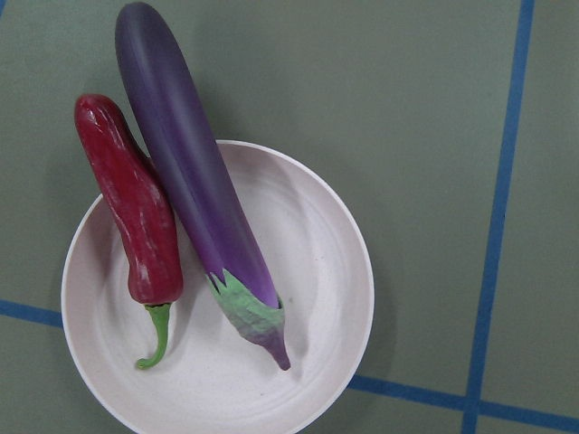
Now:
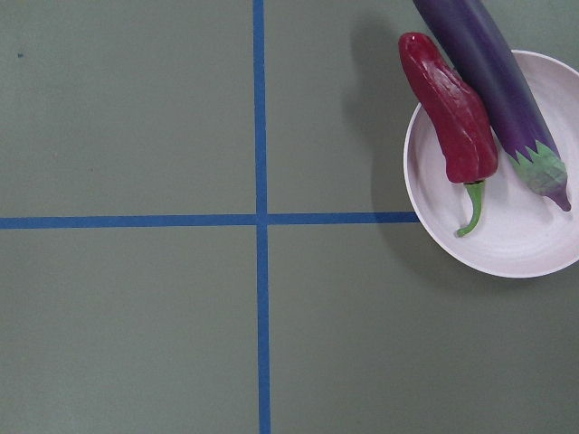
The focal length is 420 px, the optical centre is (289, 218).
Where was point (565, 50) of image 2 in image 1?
[352, 157]
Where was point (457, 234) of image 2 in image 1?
[138, 365]
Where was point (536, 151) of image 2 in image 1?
[224, 283]
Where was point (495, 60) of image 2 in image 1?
[185, 152]
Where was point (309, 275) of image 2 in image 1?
out of view
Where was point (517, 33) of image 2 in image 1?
[295, 125]
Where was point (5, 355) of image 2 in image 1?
out of view
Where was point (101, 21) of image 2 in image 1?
out of view
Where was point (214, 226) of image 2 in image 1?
out of view
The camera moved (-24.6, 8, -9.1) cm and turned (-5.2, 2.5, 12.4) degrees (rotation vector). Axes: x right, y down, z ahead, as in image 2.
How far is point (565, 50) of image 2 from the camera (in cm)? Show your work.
Same point in image 1: (352, 157)
Lens distortion: small
Corrected for the turn = (352, 157) rotated by (5.2, -2.5, -12.4) degrees = (316, 108)
Parallax in x = 316 - 565 = -249 px
Pixels from centre = 316 - 289 = 27 px
Depth = (focal length · move right - pixels from centre · move ahead) / parallax = (420 · (-24.6) - 27 · (-9.1)) / (-249) = (-10332 - (-245.7)) / (-249) = -10086.3 / (-249) = 40.5 cm
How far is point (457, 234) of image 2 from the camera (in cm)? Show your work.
Same point in image 1: (138, 365)
Lens distortion: small
Corrected for the turn = (138, 365) rotated by (5.2, -2.5, -12.4) degrees = (153, 356)
Parallax in x = 153 - 457 = -304 px
Pixels from centre = 153 - 289 = -136 px
Depth = (focal length · move right - pixels from centre · move ahead) / parallax = (420 · (-24.6) - (-136) · (-9.1)) / (-304) = (-10332 - 1237.6) / (-304) = -11569.6 / (-304) = 38.1 cm
